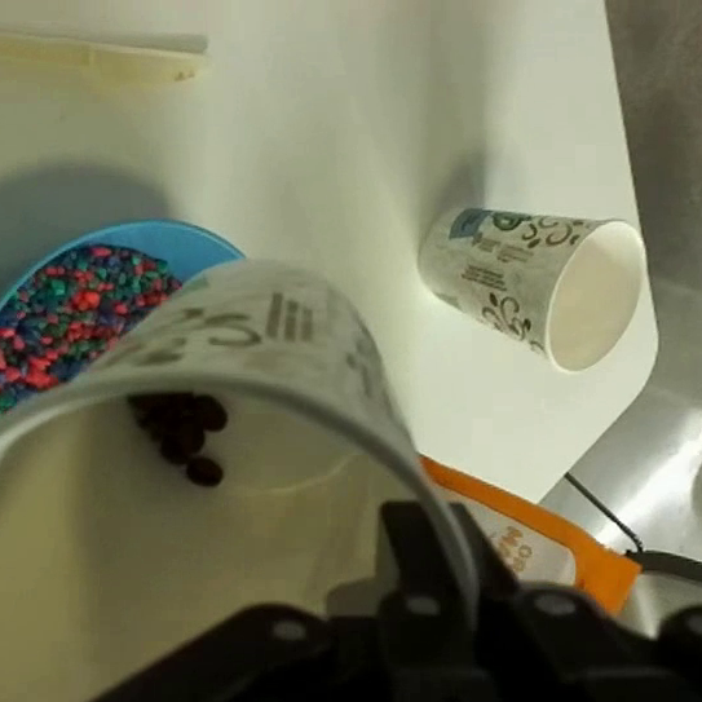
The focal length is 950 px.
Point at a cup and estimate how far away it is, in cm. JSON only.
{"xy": [534, 273], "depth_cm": 52.1}
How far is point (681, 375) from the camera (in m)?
2.381
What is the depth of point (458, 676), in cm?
10.3
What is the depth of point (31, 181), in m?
0.433
